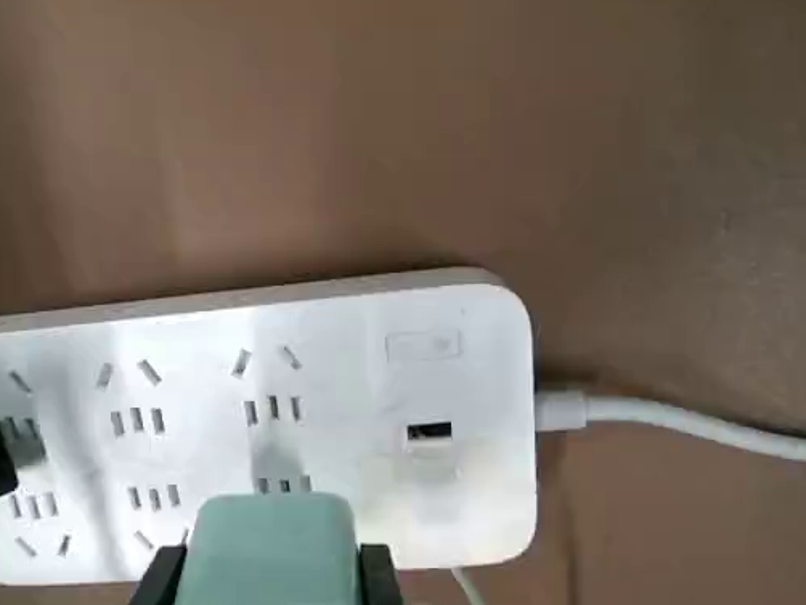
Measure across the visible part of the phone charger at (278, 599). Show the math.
Actual size: about 3.7 cm
Edges: (173, 603), (360, 596)
Size in pixels = sqrt((360 - 173)^2 + (603 - 596)^2) = 187 px
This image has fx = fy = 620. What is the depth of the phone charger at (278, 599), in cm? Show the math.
Depth = focal length * actual size / size in pixels = 620 * 3.7 / 187 = 12.3 cm
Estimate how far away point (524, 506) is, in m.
0.18
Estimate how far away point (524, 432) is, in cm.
17.5
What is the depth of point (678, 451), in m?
0.20
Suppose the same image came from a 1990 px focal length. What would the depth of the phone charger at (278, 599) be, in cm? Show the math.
Depth = focal length * actual size / size in pixels = 1990 * 3.7 / 187 = 39.4 cm
